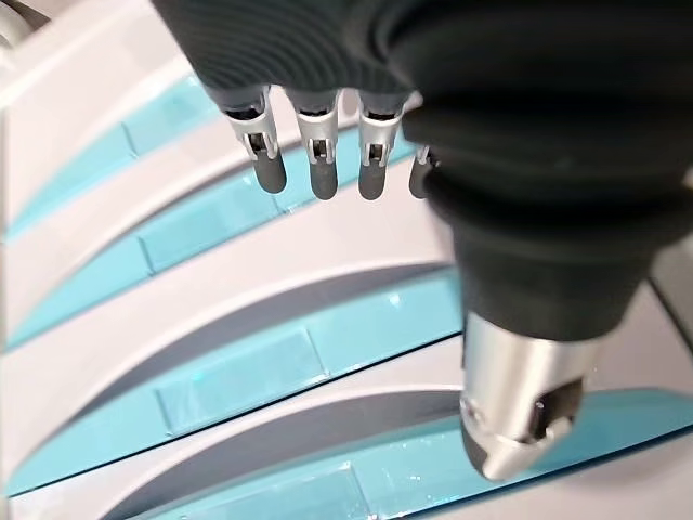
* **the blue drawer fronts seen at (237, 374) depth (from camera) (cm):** 17.4
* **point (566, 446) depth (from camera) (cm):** 12.7
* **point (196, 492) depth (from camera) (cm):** 16.7
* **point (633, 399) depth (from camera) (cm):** 12.5
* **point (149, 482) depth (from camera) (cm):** 17.7
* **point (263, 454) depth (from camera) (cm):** 16.1
